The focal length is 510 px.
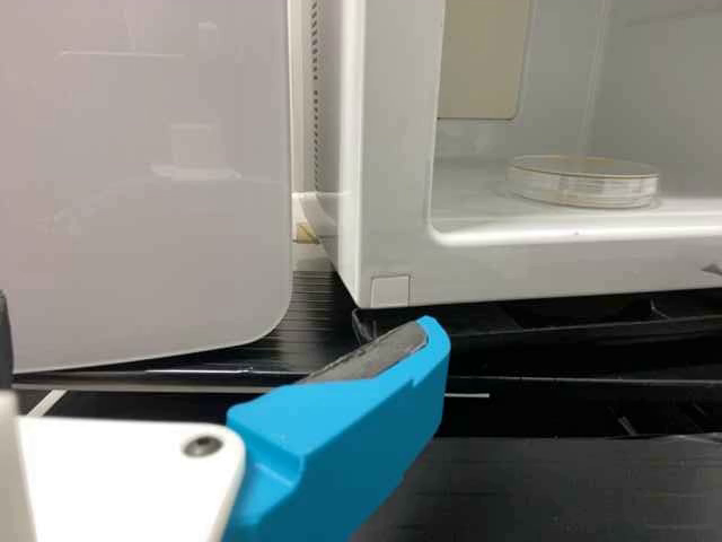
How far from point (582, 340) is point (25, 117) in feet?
0.90

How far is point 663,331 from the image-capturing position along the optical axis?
0.27 meters

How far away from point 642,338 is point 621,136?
0.807 feet

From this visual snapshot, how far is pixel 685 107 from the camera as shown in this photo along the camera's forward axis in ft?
1.25

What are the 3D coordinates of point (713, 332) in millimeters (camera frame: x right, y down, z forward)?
(184, 33, 267)

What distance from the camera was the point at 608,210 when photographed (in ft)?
0.95

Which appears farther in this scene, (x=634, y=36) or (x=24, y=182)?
(x=634, y=36)

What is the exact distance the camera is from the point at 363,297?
235 millimetres

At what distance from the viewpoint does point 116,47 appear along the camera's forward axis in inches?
8.08

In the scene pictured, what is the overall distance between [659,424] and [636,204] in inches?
4.76

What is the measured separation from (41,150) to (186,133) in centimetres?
6.1

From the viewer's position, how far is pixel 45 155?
0.712 ft

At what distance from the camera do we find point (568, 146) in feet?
1.57

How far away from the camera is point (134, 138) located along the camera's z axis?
21.9 centimetres

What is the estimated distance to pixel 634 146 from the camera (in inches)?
16.89

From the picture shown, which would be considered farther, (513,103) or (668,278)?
(513,103)

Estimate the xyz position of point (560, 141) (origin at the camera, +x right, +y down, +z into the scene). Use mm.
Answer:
(186, -120, 478)

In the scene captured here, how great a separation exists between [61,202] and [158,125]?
0.183ft

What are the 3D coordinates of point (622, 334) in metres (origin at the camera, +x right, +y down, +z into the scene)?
(0.134, 0.033, 0.262)

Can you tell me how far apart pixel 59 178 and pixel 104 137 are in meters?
0.03

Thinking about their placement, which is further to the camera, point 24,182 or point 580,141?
point 580,141
